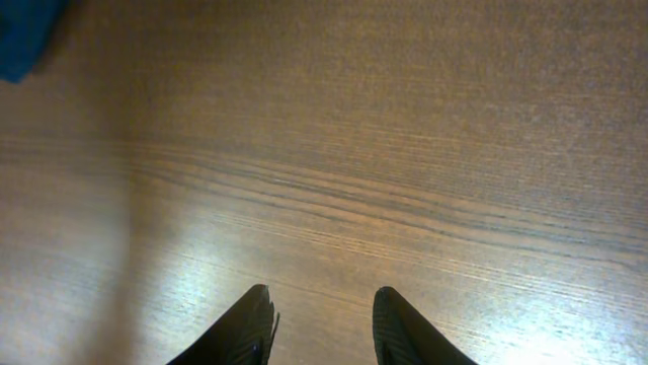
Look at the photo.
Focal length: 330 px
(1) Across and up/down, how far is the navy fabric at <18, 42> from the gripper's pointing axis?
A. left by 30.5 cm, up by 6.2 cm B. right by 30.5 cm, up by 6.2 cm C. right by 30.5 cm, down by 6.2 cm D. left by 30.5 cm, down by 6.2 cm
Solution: A
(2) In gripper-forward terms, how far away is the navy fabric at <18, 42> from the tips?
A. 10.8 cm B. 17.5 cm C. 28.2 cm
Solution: C
